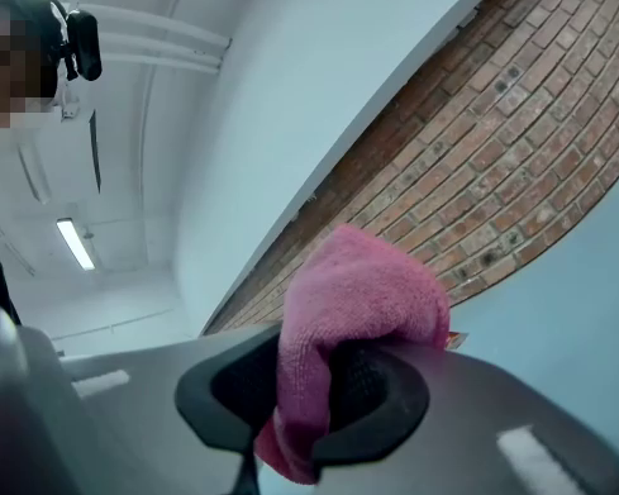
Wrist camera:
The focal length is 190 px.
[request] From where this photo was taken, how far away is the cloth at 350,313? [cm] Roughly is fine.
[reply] The cloth at 350,313 appears at a camera distance of 8 cm.
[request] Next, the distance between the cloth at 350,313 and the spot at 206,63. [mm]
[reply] The segment joining the cloth at 350,313 and the spot at 206,63 has a length of 1883 mm.
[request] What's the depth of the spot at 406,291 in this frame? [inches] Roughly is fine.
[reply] The camera is separated from the spot at 406,291 by 3 in.
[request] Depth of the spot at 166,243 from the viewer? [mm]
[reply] The range from the camera to the spot at 166,243 is 3149 mm.
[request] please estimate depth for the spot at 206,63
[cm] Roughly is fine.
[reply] The z-distance from the camera to the spot at 206,63 is 98 cm.
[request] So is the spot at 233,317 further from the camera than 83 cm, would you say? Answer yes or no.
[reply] yes
